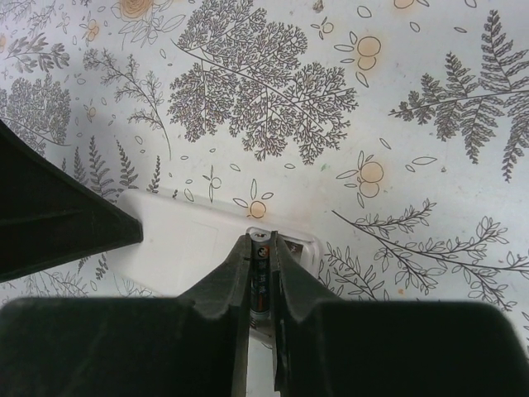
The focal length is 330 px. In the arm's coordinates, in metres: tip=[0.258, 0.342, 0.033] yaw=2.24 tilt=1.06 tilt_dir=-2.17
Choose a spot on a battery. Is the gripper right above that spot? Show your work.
Battery: pixel (259, 295)
Spot straight below the gripper: (261, 243)
Error right in the picture ≈ 0.003 m
Error up in the picture ≈ -0.022 m
Picture right, in the arm's axes = (cos(yaw), sin(yaw)) = (cos(2.24), sin(2.24)) = (-0.620, 0.784)
Picture up, in the arm's axes = (-sin(yaw), cos(yaw)) = (-0.784, -0.620)
Move = error right * picture right + error up * picture up = 0.003 * (-0.620, 0.784) + (-0.022) * (-0.784, -0.620) = (0.015, 0.016) m
New position = tip + move = (0.258, 0.342) + (0.015, 0.016) = (0.273, 0.358) m
Length of the move = sqrt(0.015^2 + 0.016^2) = 0.022 m
Lined up (within 0.02 m)? 0.022 >= 0.02, so no
